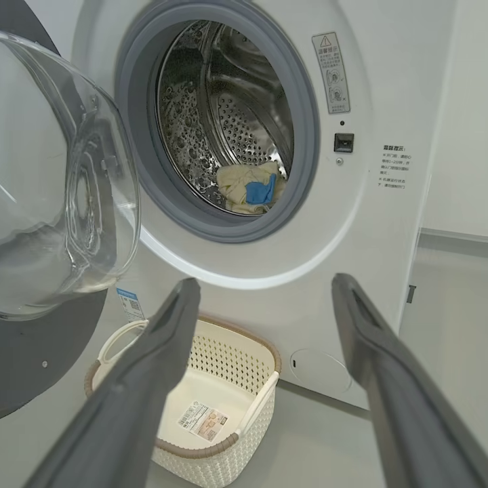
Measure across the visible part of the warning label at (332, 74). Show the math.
Actual span ≈ 7.9 cm
Endpoints: (323, 34), (341, 112)
Span in pixels = √((341 − 323)² + (112 − 34)²) = 80 px
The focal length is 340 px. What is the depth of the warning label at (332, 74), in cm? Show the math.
Distance from the camera = focal length × actual span ÷ span in pixels = 340 × 7.9 ÷ 80 = 33.6 cm
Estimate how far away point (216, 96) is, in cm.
73.4
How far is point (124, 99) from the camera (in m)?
0.490
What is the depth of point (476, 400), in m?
0.593
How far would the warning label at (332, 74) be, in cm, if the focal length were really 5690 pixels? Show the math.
Distance from the camera = focal length × actual span ÷ span in pixels = 5690 × 7.9 ÷ 80 = 561.9 cm
